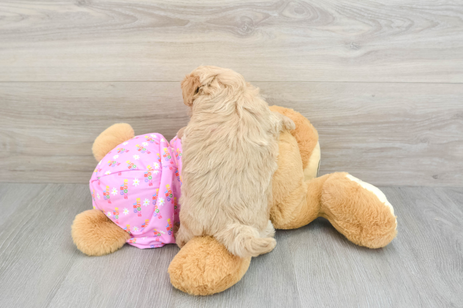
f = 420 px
Question: What's the minimum gripper opening that fits around the teddy bear at (x=284, y=214)?
Answer: Around 244 millimeters

Question: Next: overall length of the teddy bear at (x=284, y=214).
Answer: Around 430 millimeters

